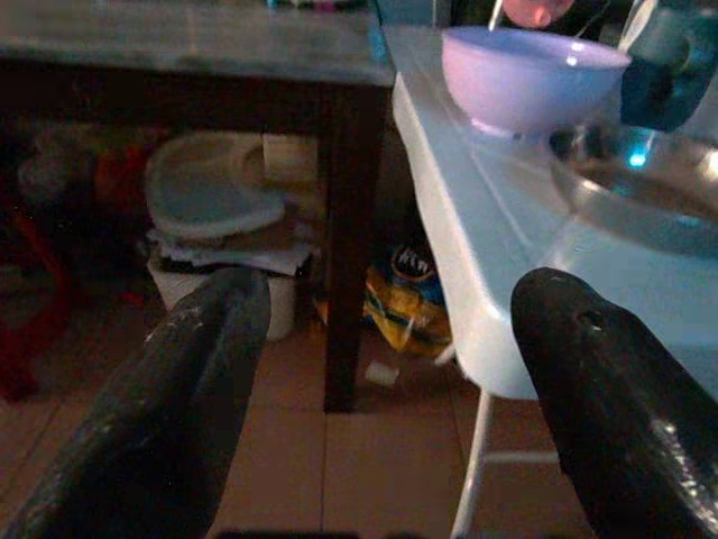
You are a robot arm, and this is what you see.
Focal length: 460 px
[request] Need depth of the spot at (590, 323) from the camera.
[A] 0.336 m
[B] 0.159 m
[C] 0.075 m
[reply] [C]
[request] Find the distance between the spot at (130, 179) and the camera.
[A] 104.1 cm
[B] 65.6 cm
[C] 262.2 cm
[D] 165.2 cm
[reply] [A]
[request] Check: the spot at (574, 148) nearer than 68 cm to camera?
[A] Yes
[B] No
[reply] [A]
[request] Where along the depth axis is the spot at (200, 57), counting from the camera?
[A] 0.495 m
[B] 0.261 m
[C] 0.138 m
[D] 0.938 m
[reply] [A]
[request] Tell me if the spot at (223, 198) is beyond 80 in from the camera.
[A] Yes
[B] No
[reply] [B]
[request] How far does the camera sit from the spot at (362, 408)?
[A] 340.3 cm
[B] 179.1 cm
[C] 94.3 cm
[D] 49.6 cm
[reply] [C]
